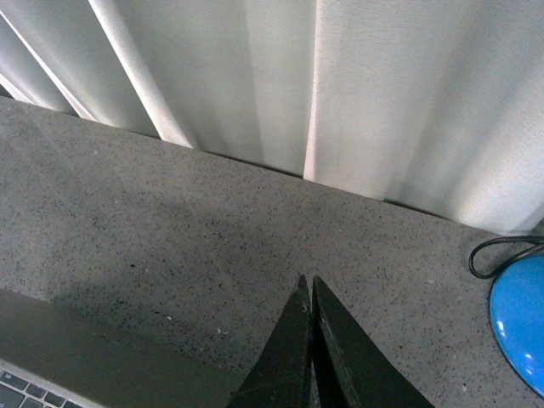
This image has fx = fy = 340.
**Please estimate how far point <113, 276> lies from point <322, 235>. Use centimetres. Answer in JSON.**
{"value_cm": 21.5}

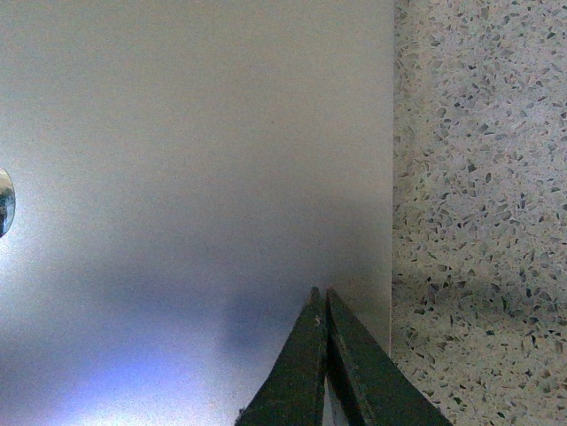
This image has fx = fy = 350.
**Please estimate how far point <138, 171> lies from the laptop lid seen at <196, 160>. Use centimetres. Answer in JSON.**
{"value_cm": 1.9}

